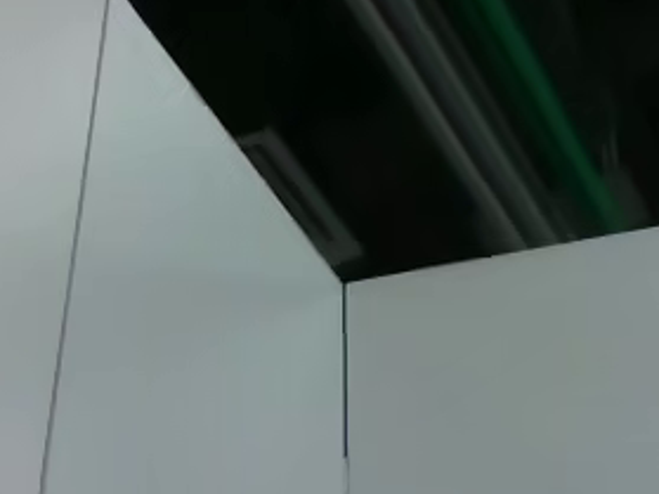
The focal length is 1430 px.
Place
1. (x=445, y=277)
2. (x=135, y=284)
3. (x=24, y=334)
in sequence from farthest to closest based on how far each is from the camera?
(x=445, y=277)
(x=135, y=284)
(x=24, y=334)

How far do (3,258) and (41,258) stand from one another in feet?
0.134

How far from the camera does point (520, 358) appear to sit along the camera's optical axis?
1205 mm

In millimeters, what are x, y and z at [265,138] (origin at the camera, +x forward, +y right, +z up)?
(3210, -142, 243)

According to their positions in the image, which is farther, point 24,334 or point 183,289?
point 183,289

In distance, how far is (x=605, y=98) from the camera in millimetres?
3442

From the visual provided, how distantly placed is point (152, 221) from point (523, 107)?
7.144 feet

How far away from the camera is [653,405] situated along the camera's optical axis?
113.5 centimetres

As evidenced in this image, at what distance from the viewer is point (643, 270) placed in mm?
1222

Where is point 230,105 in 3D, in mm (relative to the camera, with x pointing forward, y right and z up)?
(3111, -214, 307)

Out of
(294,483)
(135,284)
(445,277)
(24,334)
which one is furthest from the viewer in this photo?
(445,277)

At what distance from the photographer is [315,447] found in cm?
114.2

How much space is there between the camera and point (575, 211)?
3.364 metres

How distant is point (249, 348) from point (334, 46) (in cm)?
189.7

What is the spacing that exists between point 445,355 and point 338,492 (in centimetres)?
15.6

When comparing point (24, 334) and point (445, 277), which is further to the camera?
point (445, 277)

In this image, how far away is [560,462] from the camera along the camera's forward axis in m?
1.127

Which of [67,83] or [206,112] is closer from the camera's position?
[67,83]

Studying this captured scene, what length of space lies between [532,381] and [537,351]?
32 mm

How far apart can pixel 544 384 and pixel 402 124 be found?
6.482 ft

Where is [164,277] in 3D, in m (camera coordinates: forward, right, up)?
(0.961, -0.111, -0.021)

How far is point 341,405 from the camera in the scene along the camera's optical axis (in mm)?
1225

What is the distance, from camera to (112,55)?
38.23 inches
